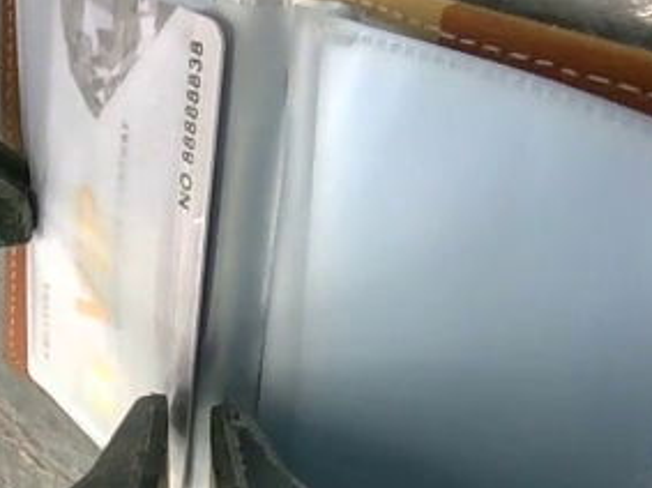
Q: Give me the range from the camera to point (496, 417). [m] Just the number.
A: 0.108
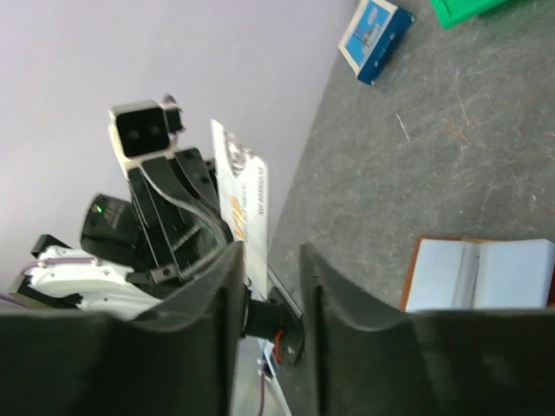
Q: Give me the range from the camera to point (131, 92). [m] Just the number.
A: 0.761
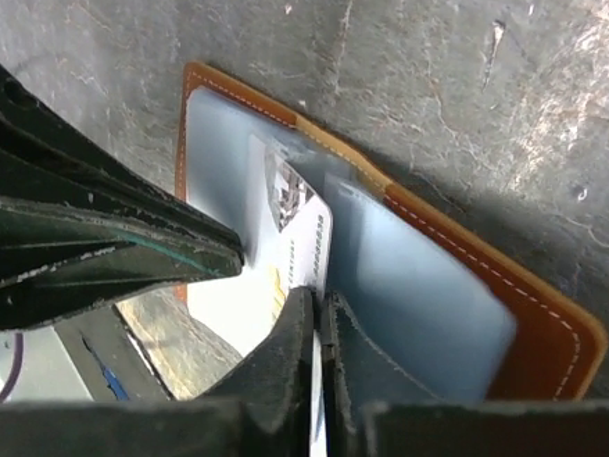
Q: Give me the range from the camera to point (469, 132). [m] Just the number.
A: 0.119
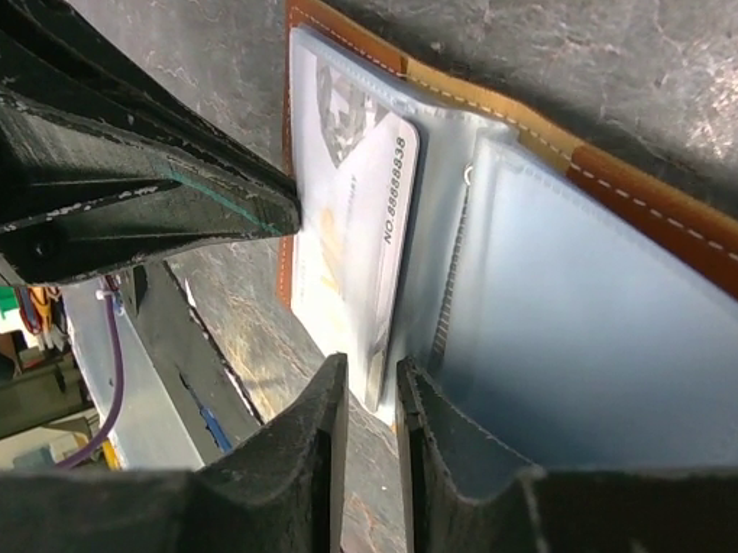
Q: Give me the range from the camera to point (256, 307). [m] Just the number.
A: 0.240
